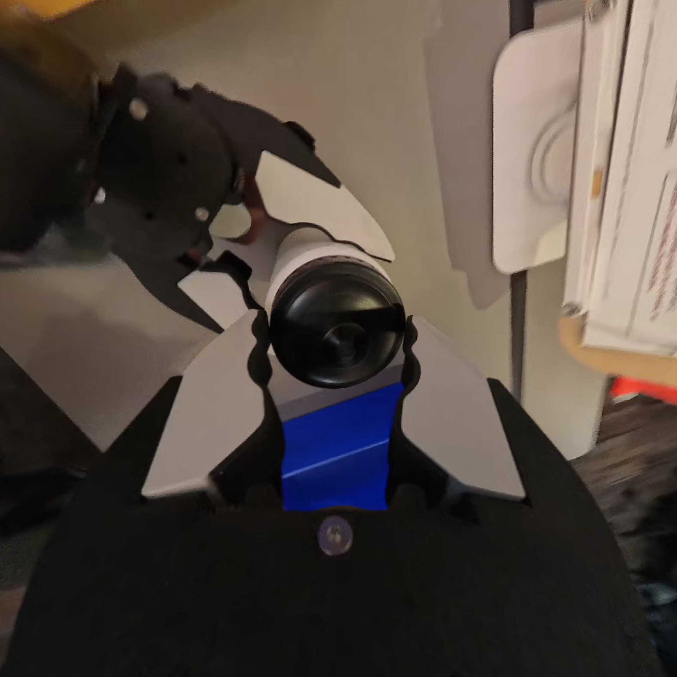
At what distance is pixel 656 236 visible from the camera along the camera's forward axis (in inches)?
7.87

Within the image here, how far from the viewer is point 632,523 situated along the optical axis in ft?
7.503

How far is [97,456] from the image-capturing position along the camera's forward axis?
37.7 centimetres

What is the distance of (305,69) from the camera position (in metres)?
0.249

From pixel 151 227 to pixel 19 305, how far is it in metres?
0.271

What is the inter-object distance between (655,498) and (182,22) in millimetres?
3527

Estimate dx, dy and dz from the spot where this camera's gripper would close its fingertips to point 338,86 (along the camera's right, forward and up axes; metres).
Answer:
(0.000, 0.115, 0.218)

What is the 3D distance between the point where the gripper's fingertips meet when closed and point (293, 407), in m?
0.282

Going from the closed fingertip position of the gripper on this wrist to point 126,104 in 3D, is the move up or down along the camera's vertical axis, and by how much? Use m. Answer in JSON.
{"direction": "up", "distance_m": 0.083}

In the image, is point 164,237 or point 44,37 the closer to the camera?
point 44,37

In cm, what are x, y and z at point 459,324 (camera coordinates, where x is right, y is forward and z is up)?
(16.7, 39.1, 1.9)

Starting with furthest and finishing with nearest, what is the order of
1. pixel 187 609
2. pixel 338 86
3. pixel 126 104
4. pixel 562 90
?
pixel 562 90 > pixel 338 86 > pixel 126 104 > pixel 187 609

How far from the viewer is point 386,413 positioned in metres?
0.352

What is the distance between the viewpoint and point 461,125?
289mm

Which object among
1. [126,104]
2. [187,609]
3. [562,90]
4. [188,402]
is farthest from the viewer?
[562,90]

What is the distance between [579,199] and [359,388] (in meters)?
0.299

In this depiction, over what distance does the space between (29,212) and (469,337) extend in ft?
1.397

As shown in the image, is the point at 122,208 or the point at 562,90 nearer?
the point at 122,208

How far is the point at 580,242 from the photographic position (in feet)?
0.713

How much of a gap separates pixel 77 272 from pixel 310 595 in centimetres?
36.2

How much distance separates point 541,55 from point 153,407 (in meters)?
0.427

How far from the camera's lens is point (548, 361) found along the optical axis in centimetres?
45.1

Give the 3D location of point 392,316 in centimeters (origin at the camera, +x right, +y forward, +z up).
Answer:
(2.5, 13.1, 1.0)

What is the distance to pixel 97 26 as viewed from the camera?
215 mm

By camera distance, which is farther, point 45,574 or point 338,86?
point 338,86

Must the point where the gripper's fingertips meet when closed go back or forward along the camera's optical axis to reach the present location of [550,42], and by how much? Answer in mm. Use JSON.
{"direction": "forward", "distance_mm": 127}

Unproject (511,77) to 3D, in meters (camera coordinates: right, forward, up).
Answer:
(0.168, 0.276, 0.254)
